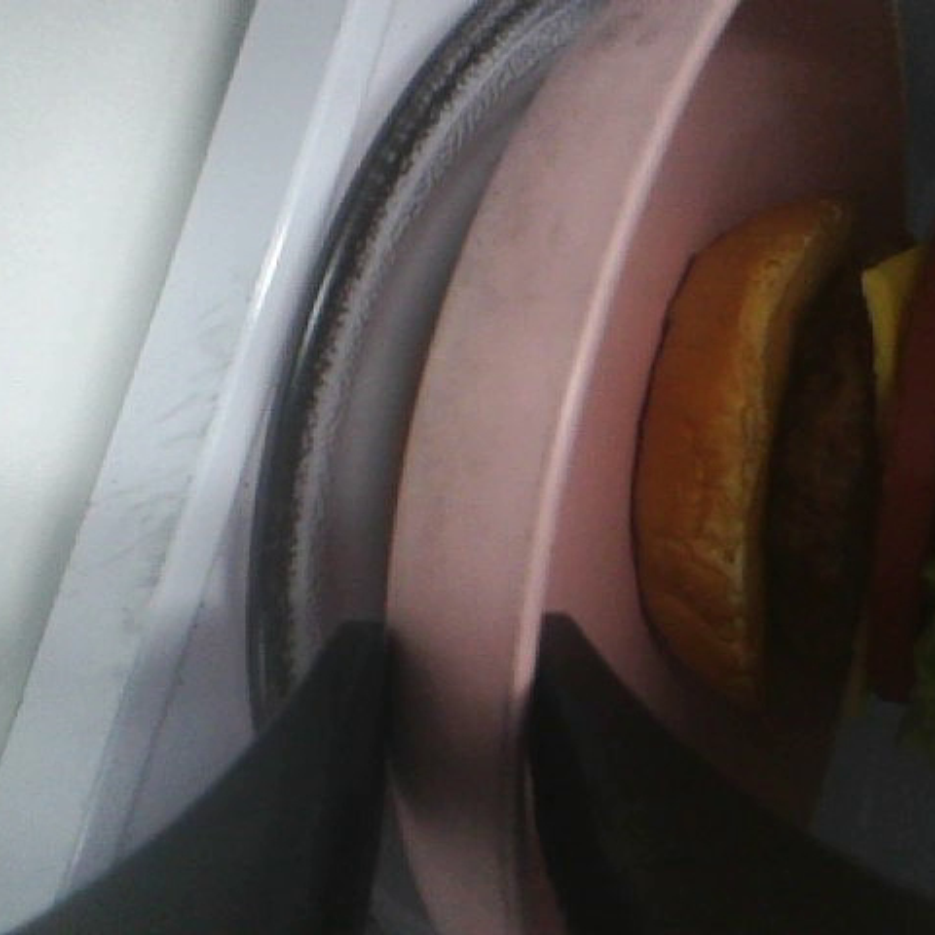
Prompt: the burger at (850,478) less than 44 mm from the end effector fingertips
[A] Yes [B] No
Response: [B] No

